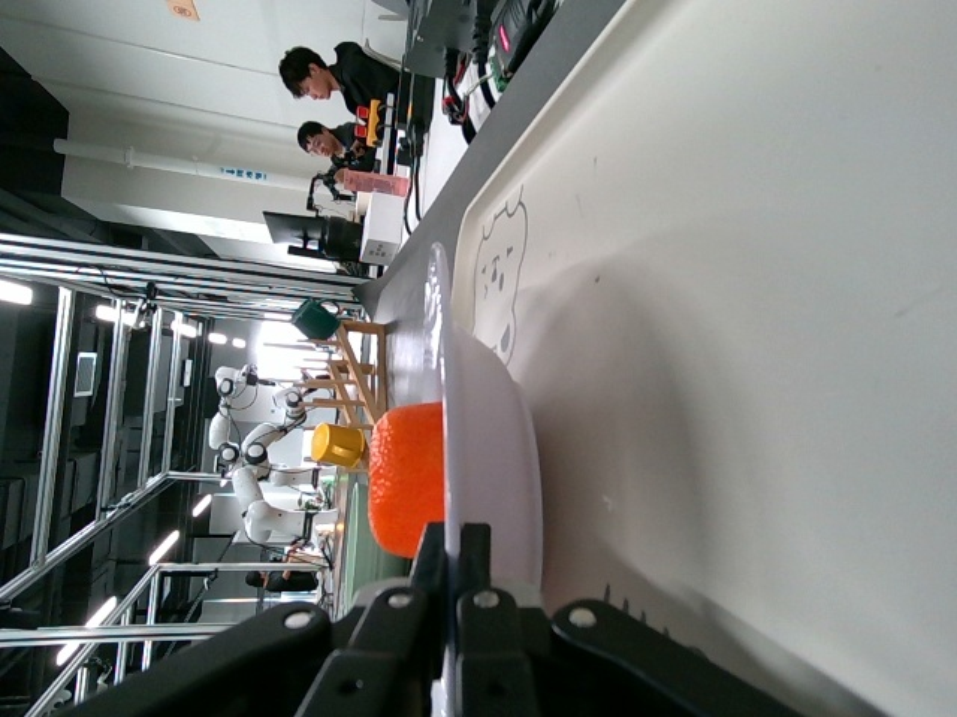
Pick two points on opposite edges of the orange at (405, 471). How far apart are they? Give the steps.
True size ≈ 5.6 cm
Edge pixels: (404, 407), (407, 560)
Size in pixels = √((407 − 404)² + (560 − 407)²) = 153 px
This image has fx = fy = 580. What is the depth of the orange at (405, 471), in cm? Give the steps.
Depth = focal length × true size / size in pixels = 580 × 5.6 / 153 = 21.2 cm
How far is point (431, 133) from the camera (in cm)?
81.5
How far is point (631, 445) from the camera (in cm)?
16.8
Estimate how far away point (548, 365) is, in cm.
24.1
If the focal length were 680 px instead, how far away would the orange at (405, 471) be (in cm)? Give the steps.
Depth = focal length × true size / size in pixels = 680 × 5.6 / 153 = 24.9 cm
